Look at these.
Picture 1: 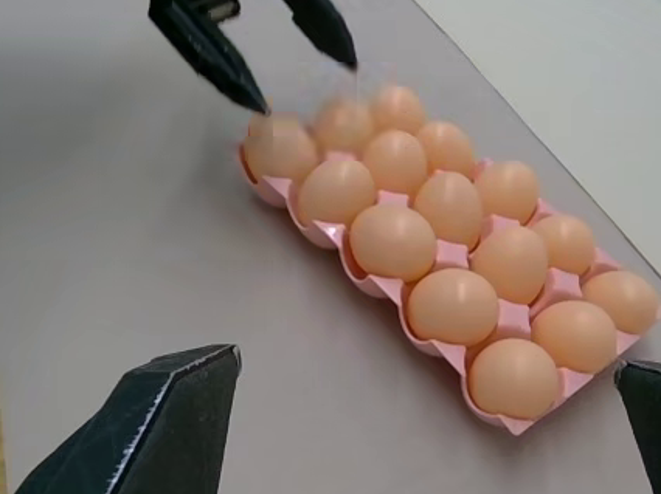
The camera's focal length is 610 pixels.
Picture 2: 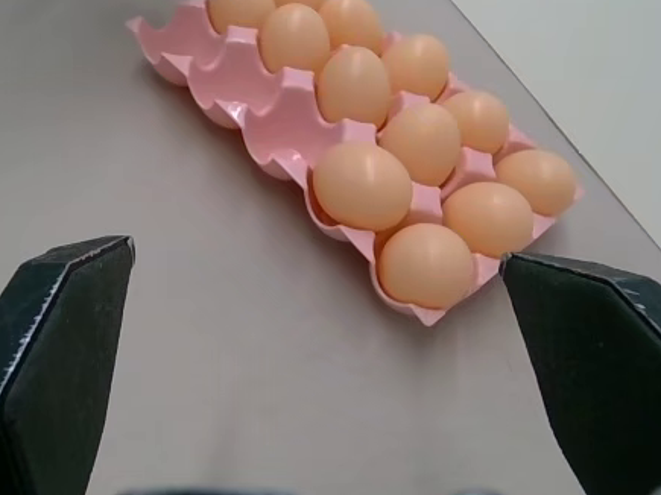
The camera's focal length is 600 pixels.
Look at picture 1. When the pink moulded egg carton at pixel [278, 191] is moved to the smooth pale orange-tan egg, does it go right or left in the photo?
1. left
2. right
2
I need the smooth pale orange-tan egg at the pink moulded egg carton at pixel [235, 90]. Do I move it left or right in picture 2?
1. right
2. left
2
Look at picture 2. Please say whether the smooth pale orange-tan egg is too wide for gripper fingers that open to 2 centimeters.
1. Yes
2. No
1
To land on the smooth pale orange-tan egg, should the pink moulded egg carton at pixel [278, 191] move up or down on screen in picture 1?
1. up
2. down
2
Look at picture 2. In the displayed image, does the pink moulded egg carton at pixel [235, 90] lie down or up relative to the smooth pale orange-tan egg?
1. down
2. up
2
